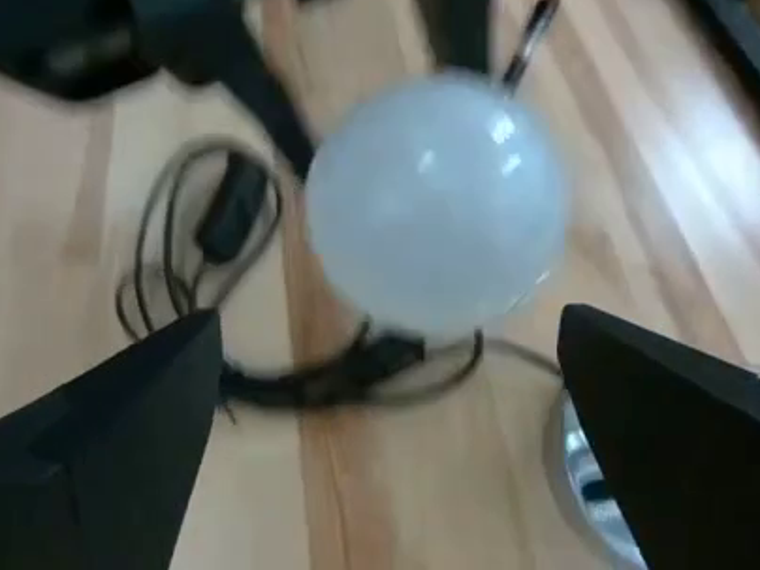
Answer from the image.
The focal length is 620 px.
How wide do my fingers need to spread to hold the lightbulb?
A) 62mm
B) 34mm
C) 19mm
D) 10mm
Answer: A
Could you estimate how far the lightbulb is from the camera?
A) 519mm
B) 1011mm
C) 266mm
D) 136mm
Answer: D
